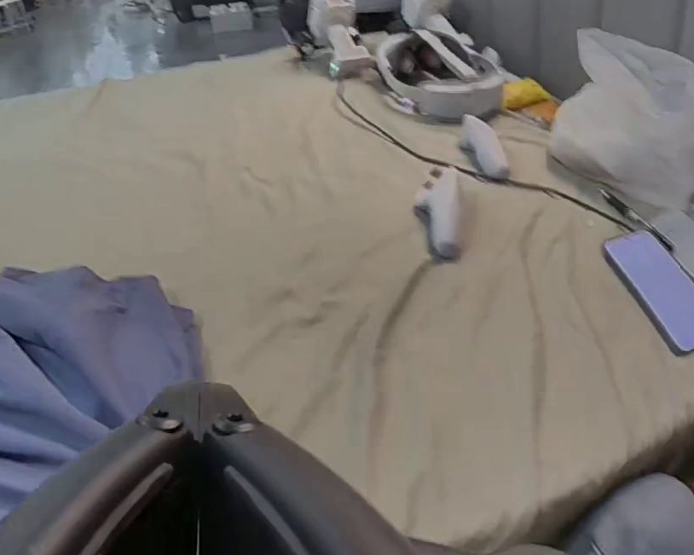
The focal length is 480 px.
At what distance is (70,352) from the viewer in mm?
361

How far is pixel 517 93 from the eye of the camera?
0.813m

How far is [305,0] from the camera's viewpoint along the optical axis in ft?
8.048

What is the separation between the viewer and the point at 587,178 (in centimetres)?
64.6

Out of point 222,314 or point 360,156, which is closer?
point 222,314

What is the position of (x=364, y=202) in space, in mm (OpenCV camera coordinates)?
(23, -94, 615)

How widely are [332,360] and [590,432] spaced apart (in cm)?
23.3

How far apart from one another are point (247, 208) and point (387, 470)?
374 millimetres

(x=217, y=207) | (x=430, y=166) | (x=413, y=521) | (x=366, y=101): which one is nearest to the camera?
(x=413, y=521)

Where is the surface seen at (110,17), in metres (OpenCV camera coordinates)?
(-2.436, -2.759, 4.172)

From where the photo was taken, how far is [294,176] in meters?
0.662

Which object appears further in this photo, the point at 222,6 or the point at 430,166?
the point at 222,6

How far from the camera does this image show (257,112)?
0.834 metres

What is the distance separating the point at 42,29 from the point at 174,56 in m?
2.800

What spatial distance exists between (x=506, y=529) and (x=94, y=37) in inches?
183.29

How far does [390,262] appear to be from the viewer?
1.732ft

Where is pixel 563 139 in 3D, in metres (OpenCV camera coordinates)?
(0.327, -0.181, 0.665)

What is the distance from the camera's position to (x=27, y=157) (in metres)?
0.705

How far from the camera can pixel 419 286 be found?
50.3cm

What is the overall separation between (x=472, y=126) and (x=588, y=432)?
18.52 inches

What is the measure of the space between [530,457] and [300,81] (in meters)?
0.848

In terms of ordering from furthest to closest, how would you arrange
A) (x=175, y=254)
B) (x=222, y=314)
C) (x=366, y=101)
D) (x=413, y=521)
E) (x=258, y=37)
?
(x=258, y=37) > (x=366, y=101) > (x=175, y=254) > (x=222, y=314) > (x=413, y=521)
